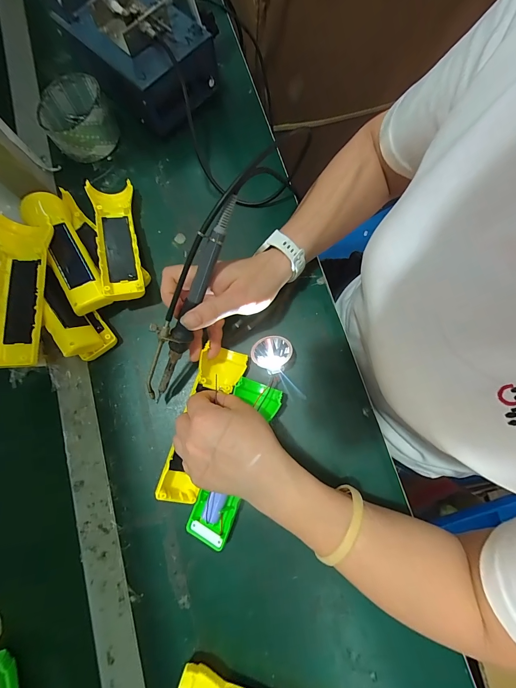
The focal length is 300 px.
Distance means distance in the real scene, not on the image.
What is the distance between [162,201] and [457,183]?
1.082 feet

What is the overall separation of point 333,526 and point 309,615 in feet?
0.476

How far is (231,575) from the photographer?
0.997 ft

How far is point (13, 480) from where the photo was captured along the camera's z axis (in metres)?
0.655

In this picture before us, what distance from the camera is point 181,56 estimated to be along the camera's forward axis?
13.79 inches

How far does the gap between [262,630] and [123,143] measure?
59.7 centimetres

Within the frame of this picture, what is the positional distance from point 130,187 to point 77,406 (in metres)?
0.275

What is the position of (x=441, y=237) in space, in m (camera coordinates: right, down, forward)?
(0.131, -0.076, 0.214)

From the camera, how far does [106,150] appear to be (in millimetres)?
403

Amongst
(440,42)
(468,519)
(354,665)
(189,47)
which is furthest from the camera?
(440,42)

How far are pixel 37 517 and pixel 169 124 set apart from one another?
0.795 m

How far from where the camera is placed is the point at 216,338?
0.323 metres

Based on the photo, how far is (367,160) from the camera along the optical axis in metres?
0.320

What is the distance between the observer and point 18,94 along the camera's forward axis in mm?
421

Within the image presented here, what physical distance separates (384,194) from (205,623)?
496mm

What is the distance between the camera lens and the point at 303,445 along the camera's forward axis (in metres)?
0.330

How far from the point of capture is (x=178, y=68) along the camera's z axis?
0.351 meters

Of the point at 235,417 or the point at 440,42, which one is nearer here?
the point at 235,417

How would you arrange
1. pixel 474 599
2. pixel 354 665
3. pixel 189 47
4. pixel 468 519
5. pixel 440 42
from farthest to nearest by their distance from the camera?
pixel 440 42
pixel 468 519
pixel 189 47
pixel 354 665
pixel 474 599

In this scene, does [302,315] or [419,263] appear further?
[302,315]

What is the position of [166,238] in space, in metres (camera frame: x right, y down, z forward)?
(-0.116, -0.133, 0.382)

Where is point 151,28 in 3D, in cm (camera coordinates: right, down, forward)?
(-12.0, -35.8, 34.1)

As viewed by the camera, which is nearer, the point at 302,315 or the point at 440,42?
the point at 302,315
